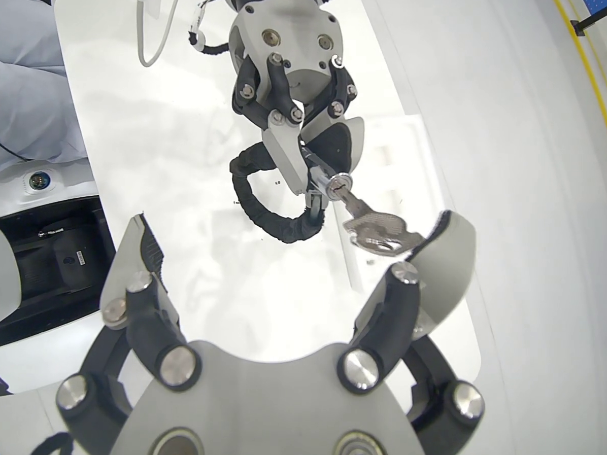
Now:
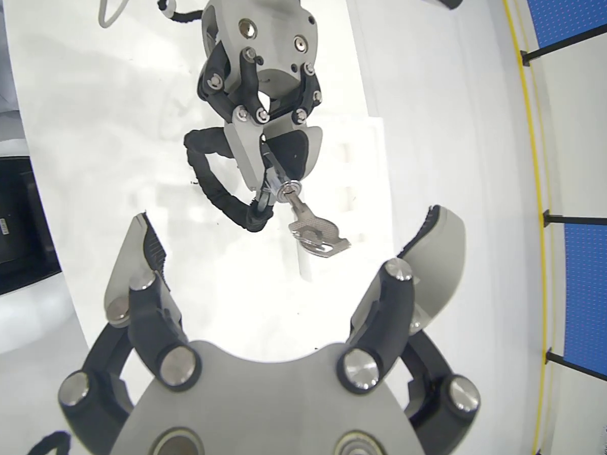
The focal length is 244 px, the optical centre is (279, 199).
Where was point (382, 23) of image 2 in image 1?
[410, 21]
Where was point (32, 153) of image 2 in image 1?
[100, 192]
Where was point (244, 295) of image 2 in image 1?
[294, 311]
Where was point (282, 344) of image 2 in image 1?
hidden
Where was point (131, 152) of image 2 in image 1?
[181, 181]
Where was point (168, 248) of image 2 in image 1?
[219, 267]
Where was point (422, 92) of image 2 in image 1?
[466, 82]
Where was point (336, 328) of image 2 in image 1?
hidden
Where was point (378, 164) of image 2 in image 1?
[423, 163]
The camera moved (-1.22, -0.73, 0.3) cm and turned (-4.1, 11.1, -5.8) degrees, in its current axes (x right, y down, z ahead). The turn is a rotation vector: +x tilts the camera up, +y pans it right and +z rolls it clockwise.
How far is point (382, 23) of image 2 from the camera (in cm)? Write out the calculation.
Same point in image 1: (410, 21)
Lens distortion: too large to triangulate
Depth by eye ≈ 135.0 cm
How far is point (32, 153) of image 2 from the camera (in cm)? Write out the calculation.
Same point in image 1: (100, 192)
Lens distortion: too large to triangulate
Depth by eye ≈ 31.6 cm
